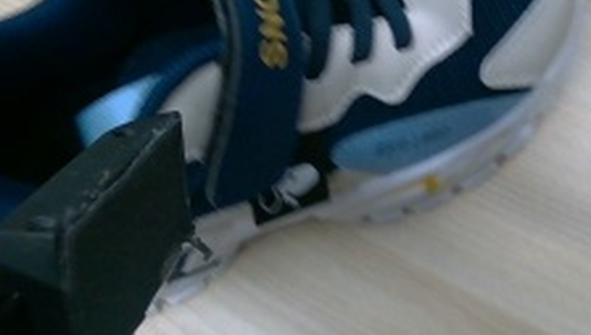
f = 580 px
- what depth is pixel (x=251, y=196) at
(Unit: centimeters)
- around 14.6 centimeters
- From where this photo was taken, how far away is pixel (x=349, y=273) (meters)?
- around 0.201 meters
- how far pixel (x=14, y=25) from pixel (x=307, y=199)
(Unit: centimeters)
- around 9.0 centimeters
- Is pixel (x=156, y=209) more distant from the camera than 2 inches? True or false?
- true
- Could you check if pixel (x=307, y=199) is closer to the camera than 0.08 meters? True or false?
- false
